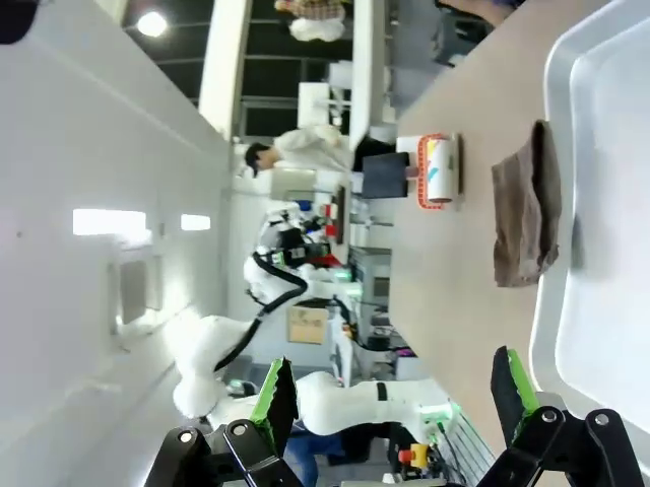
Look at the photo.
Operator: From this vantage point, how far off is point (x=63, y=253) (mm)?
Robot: 1967 millimeters
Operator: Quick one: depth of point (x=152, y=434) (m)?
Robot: 2.979 meters
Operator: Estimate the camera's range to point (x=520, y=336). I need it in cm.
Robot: 38.8 centimeters
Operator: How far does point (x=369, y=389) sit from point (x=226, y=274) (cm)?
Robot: 479.5 centimeters
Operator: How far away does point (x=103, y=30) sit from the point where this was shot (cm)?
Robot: 204.0 centimeters
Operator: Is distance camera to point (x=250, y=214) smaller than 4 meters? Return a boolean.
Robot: false
